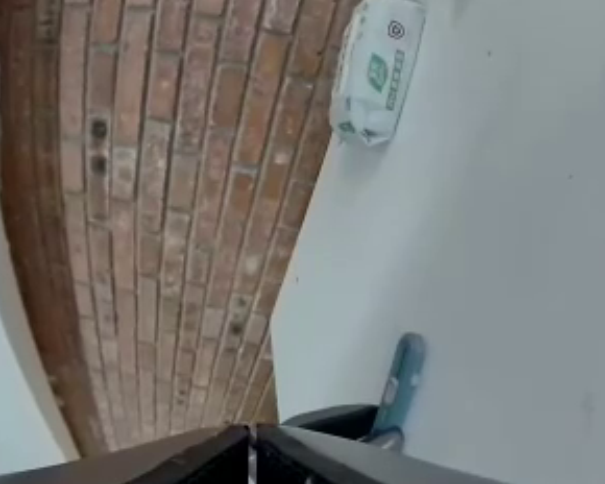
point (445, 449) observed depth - 191 millimetres
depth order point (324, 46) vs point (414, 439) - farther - point (324, 46)
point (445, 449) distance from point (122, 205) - 651 millimetres
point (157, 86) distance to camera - 489 millimetres
